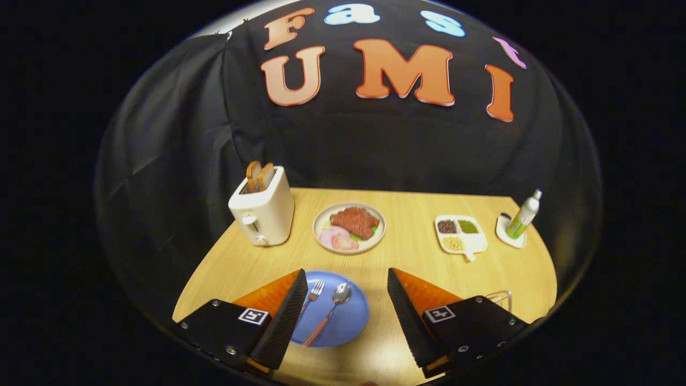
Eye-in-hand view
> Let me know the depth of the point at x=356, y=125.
Approximately 23.9 inches.
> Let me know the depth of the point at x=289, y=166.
Approximately 31.9 inches.
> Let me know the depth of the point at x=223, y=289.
Approximately 12.0 inches.
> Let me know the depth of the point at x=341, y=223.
Approximately 19.8 inches.
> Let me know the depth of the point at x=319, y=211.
Approximately 23.7 inches.
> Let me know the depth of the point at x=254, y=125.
Approximately 27.3 inches.
